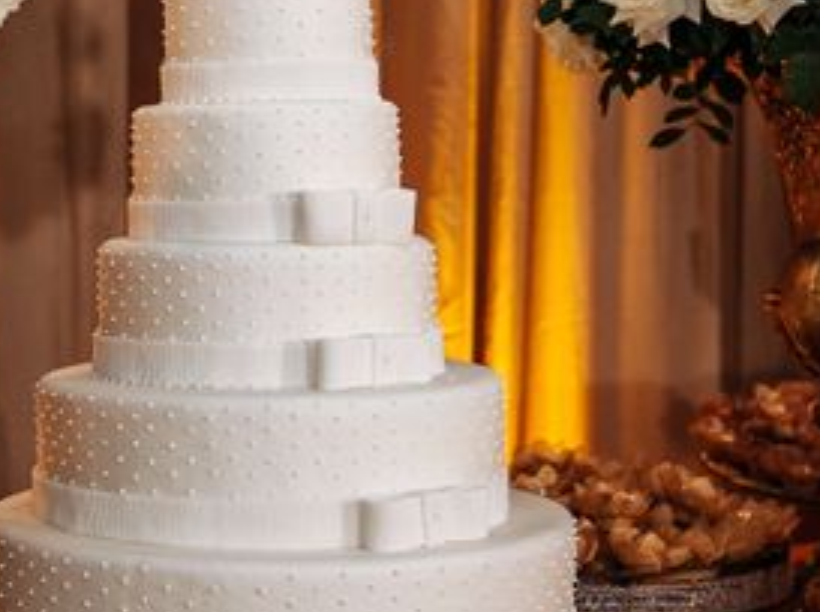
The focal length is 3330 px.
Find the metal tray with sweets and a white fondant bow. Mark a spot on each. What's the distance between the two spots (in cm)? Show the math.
Metal tray with sweets: at (686, 595), depth ≈ 273.2 cm
White fondant bow: at (376, 361), depth ≈ 237.7 cm
Offset in the image plane ≈ 35.1 cm
Depth offset = 273.2 − 237.7 = 35.5 cm
Straight-line distance = √(offset in the image plane² + depth offset²) = √(35.1² + 35.5²) = 49.9 cm
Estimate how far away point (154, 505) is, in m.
2.348
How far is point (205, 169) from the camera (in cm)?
243.9
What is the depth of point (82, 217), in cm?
313.0
